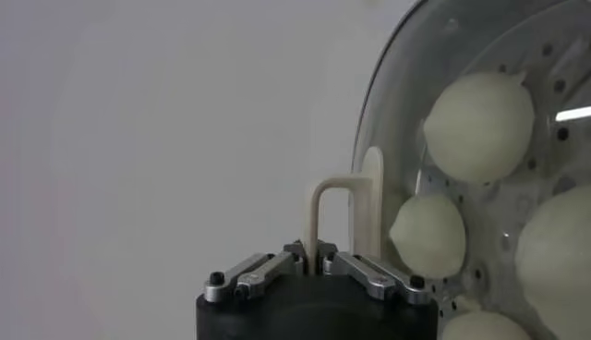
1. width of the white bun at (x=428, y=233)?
About 6.0 cm.
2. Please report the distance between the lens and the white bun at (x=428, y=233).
About 25.2 cm.
